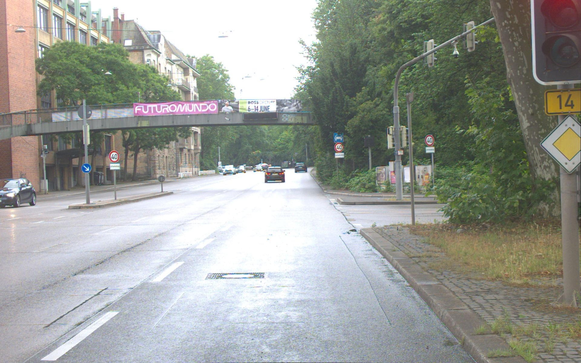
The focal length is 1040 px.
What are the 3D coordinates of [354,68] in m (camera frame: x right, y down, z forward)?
(4.12, -6.78, 64.44)

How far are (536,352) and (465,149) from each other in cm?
5123

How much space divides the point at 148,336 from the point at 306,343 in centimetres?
156

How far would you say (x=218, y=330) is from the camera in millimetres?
9777

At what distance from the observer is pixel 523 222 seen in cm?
2180

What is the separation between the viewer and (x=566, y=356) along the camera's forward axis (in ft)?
25.4

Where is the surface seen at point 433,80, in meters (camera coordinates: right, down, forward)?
(7.98, -5.31, 57.22)

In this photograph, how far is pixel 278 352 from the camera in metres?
8.66

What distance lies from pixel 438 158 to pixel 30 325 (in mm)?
45225

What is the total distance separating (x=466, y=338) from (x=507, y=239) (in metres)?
10.4

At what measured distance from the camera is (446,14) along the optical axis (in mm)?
54535

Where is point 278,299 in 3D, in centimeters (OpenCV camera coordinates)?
(-11, 140, 1202)

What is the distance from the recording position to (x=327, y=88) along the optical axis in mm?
65407

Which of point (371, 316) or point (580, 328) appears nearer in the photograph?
point (580, 328)

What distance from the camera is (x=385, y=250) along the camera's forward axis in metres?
18.6

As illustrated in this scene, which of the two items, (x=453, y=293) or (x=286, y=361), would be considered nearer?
(x=286, y=361)

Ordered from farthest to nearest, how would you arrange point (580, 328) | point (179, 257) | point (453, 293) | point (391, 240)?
point (391, 240), point (179, 257), point (453, 293), point (580, 328)

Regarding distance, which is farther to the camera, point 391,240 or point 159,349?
point 391,240

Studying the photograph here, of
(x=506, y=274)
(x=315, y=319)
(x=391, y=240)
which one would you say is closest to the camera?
(x=315, y=319)

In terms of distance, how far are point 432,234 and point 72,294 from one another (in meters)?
9.60

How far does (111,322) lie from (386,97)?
5107 centimetres

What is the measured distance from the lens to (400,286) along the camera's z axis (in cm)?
1315

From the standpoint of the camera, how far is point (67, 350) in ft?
28.6
